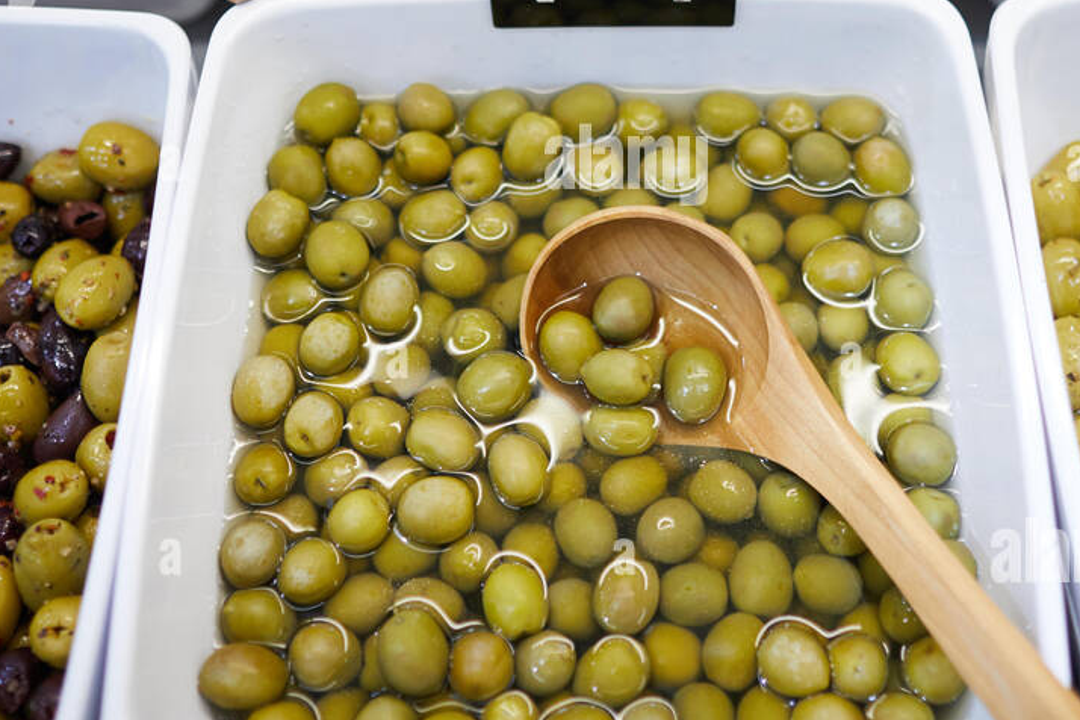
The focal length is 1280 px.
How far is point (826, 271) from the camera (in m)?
0.425
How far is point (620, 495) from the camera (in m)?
0.384
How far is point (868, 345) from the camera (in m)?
0.421
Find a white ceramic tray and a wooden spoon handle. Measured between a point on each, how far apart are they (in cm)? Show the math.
White ceramic tray: at (227, 330), depth ≈ 40.8 cm
Wooden spoon handle: at (961, 617), depth ≈ 33.0 cm
Gap in the image plane ≈ 22.5 cm
Depth gap = 40.8 − 33.0 = 7.8 cm
Distance = √(gap in the image plane² + depth gap²) = √(22.5² + 7.8²) = 23.8 cm
